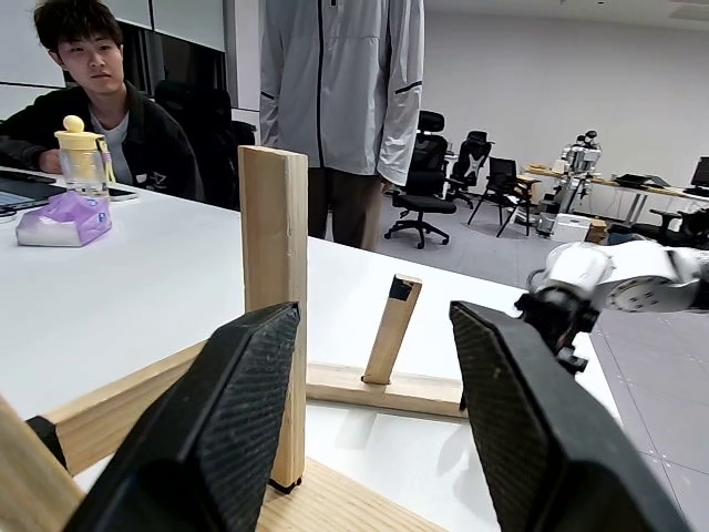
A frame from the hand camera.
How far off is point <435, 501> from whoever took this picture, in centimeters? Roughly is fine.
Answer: 26 centimeters
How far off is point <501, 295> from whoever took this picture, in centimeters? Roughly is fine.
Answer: 62 centimeters
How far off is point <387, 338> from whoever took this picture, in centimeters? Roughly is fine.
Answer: 30 centimeters
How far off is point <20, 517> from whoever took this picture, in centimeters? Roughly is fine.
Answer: 9 centimeters
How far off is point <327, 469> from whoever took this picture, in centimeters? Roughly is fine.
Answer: 25 centimeters
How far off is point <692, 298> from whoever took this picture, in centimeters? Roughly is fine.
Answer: 32 centimeters
